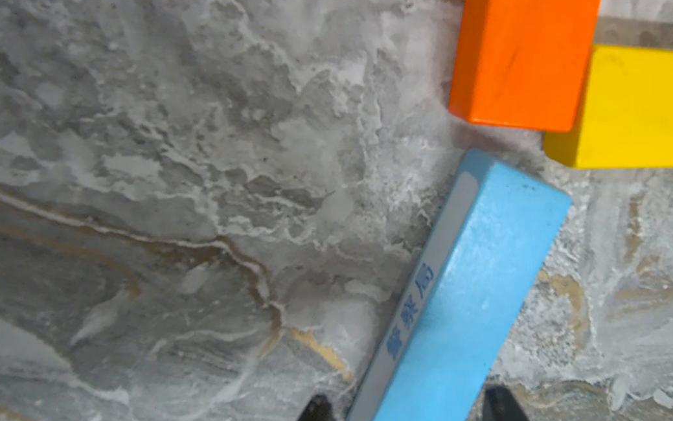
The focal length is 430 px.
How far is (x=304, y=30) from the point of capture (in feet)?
0.316

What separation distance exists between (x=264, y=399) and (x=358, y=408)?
0.086ft

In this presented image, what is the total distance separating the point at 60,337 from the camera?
11.5 cm

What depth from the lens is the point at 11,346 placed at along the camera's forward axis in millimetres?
114

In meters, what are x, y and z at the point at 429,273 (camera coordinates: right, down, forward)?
(0.025, 0.015, 0.112)

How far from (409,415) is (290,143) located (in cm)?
7.6

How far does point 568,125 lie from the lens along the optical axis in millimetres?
98

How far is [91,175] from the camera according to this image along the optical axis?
0.102 meters

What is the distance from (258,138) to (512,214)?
6.4cm

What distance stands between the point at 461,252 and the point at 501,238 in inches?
0.43

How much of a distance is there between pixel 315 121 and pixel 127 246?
0.049 m

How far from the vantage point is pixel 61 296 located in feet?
0.366

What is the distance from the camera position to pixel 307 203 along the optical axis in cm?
11.2

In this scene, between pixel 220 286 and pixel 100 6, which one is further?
pixel 220 286

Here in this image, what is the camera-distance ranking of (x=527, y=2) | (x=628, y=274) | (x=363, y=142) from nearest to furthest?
1. (x=527, y=2)
2. (x=363, y=142)
3. (x=628, y=274)

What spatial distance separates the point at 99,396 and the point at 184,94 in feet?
0.240

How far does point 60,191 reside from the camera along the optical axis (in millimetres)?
103

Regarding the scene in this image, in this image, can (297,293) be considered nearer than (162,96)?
No

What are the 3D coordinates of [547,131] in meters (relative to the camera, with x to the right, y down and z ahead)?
(0.057, -0.020, 0.108)

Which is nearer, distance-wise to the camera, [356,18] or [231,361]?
[356,18]

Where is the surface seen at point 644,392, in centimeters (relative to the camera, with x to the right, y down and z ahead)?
(12.0, 6.6, 15.8)

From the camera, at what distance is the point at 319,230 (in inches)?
4.51

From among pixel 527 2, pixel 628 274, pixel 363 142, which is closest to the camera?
pixel 527 2
